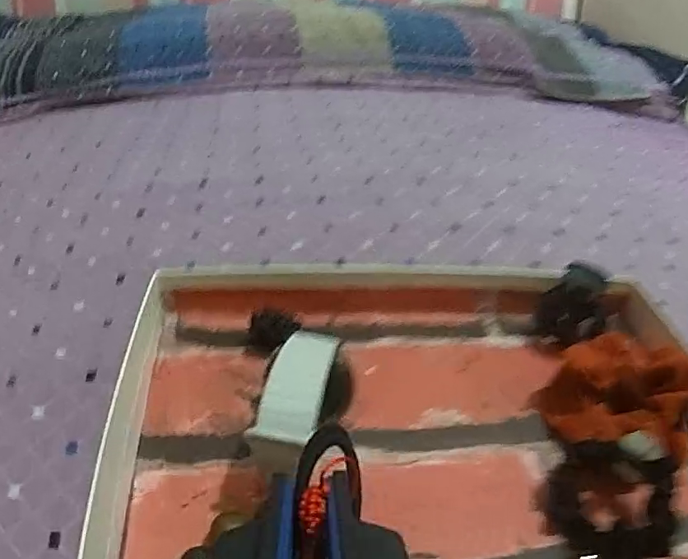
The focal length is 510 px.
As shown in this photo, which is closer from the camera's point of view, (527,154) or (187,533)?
(187,533)

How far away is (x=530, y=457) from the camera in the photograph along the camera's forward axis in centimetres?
23.3

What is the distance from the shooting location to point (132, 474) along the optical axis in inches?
8.08

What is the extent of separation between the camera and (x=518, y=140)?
2.237 feet

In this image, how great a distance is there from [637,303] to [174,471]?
0.32 m

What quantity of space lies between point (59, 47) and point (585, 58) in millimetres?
1131

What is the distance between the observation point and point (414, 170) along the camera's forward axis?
0.54 m

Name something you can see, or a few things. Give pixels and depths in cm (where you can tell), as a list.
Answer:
- shallow white-walled tray [120,423]: 20.0 cm
- white bangle [297,390]

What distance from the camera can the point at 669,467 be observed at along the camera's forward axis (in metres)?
0.19

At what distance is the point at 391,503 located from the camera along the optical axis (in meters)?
0.21

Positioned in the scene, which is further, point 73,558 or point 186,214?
point 186,214

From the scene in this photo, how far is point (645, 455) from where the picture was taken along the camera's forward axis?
0.20m

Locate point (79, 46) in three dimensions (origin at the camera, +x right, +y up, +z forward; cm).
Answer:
(-48.0, 45.9, 79.1)

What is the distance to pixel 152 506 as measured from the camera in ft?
0.63

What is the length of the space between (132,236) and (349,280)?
198 mm

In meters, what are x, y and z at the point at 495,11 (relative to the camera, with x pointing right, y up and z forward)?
(0.417, 0.739, 1.200)

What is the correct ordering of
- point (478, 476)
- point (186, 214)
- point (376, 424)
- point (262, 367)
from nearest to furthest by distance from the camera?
1. point (478, 476)
2. point (376, 424)
3. point (262, 367)
4. point (186, 214)

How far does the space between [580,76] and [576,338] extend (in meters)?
0.93
